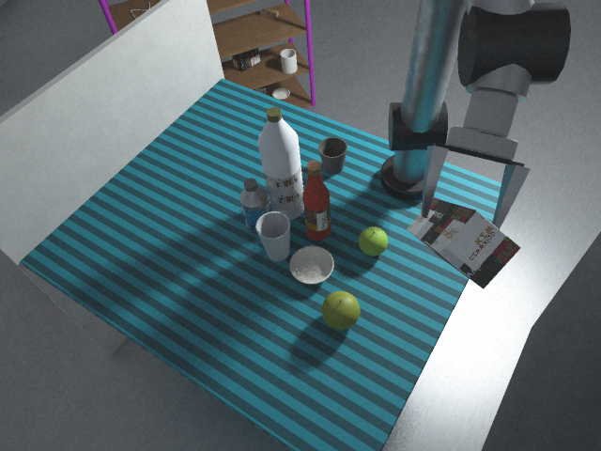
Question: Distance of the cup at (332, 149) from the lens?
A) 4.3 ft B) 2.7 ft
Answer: A) 4.3 ft

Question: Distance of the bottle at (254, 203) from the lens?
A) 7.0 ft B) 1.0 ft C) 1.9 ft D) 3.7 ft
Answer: D) 3.7 ft

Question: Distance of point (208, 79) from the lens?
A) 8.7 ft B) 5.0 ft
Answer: B) 5.0 ft

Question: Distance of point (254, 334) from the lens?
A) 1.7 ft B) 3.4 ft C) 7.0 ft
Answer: B) 3.4 ft

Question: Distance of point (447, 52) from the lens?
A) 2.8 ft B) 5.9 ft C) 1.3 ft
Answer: A) 2.8 ft

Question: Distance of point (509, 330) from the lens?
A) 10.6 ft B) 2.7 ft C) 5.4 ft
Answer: C) 5.4 ft

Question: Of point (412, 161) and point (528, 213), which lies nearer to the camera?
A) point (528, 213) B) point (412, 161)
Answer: B) point (412, 161)

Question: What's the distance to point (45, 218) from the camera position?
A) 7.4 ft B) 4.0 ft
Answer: B) 4.0 ft

